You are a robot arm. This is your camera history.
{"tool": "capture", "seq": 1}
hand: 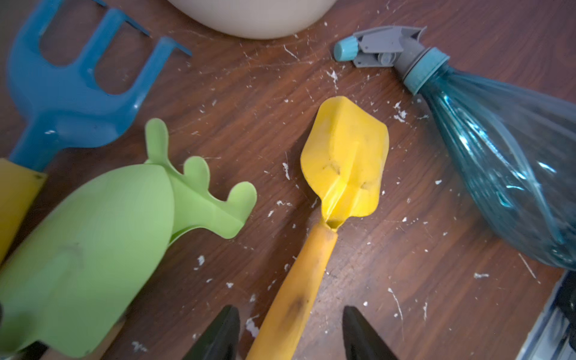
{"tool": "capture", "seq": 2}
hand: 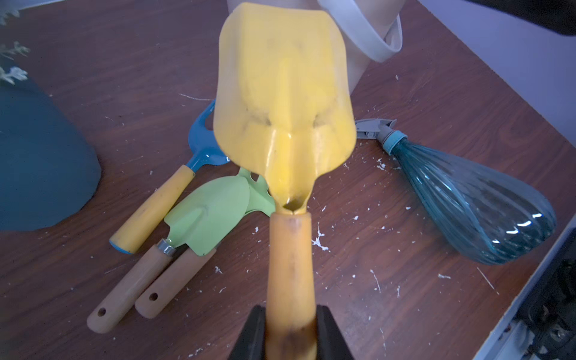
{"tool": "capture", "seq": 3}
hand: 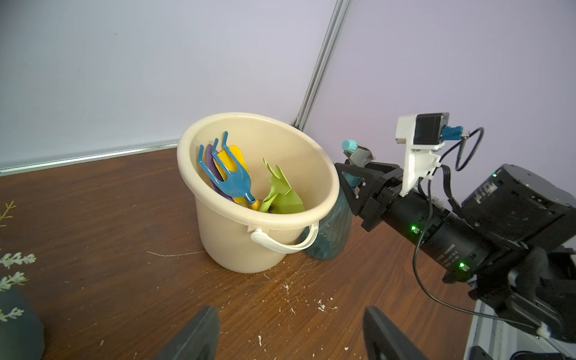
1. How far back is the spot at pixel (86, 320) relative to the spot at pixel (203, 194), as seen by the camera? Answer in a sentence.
My estimate is 1.5in.
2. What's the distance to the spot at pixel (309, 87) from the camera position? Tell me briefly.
About 29.9in from the camera.
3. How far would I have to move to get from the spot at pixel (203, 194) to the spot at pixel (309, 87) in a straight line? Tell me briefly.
Just about 26.8in.
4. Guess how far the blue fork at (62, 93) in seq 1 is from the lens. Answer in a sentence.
It's roughly 4.4in from the lens.
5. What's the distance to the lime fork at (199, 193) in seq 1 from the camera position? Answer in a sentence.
The depth is 5.1in.
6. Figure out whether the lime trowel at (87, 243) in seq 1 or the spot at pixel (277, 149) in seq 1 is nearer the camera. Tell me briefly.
The lime trowel at (87, 243) in seq 1, I think.
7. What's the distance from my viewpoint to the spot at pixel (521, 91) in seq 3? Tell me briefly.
Estimated at 15.7in.
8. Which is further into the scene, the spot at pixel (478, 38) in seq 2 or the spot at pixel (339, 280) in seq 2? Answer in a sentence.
The spot at pixel (478, 38) in seq 2, it's more distant.
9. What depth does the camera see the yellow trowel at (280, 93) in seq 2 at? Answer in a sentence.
It's about 3.5in away.
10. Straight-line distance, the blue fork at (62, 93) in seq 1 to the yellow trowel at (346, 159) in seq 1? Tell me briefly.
Just about 6.6in.
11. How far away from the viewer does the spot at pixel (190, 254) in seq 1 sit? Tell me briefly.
About 5.3in.
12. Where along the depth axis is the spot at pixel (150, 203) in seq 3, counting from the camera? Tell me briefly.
Looks like 15.1in.
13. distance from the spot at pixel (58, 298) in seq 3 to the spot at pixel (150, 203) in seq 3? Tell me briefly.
Best guess: 6.6in.
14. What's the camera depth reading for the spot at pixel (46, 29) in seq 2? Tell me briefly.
Depth: 11.5in.
